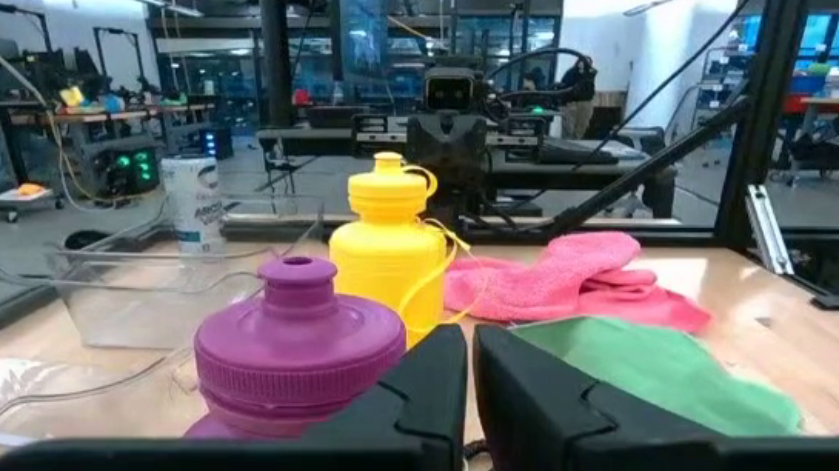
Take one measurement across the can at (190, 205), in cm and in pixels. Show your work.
Real span ≈ 6.0 cm
Edges: (170, 209), (220, 200)
Span in pixels = √((220 − 170)² + (209 − 200)²) = 51 px
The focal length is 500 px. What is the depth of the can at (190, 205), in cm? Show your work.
Distance = focal length × real span ÷ span in pixels = 500 × 6.0 ÷ 51 = 58.8 cm
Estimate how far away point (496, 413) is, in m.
0.09
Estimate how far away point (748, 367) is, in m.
0.36
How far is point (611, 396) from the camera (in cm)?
6.7
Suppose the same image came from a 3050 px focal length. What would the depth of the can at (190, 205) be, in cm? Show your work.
Distance = focal length × real span ÷ span in pixels = 3050 × 6.0 ÷ 51 = 358.8 cm
